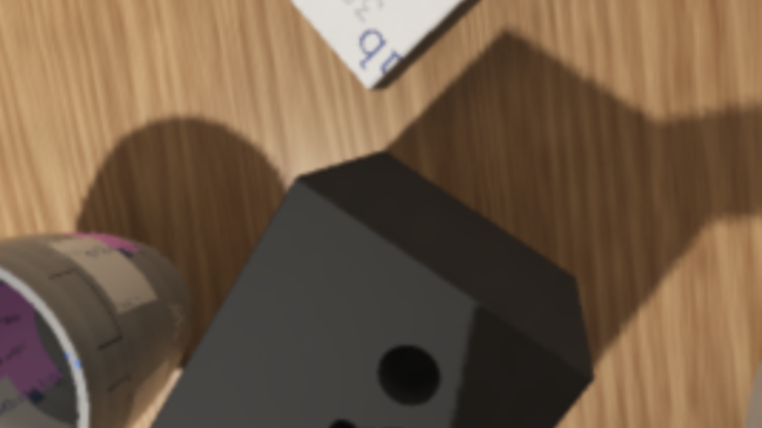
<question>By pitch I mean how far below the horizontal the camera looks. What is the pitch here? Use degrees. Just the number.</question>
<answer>74</answer>
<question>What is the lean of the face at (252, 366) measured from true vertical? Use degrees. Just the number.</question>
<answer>90</answer>
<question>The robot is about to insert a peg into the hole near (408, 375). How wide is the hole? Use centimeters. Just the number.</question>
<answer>1.2</answer>
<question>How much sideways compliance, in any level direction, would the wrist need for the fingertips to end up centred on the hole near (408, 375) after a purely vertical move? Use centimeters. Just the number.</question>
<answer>0.8</answer>
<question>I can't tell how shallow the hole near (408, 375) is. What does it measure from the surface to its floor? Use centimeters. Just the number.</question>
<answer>1.5</answer>
